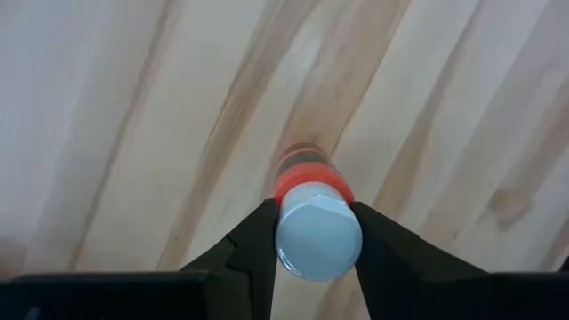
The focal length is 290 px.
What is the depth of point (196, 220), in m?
0.21
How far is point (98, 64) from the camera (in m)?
0.18
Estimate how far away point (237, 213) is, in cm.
21.1
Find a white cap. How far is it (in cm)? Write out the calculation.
Position in the image: (318, 230)
Edges: (276, 231), (361, 231)
Apparent size = 361 - 276 = 85 px
Physical size ~ 2.5 cm
Distance = focal length * physical size / apparent size = 290 * 2.5 / 85 = 8.5 cm
